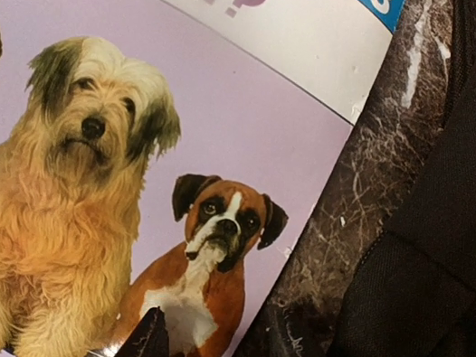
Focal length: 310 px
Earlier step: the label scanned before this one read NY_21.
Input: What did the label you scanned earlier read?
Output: The label scanned earlier read NY_21.
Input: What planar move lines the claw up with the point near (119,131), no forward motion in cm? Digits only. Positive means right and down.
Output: -2.8, -6.0
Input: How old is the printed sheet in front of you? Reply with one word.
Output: Unknown
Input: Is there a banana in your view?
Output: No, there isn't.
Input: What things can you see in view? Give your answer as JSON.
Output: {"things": ["printed sheet with pictures of dogs", "dark marbled surface", "black object at the right edge"]}
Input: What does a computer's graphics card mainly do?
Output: Renders images for the display
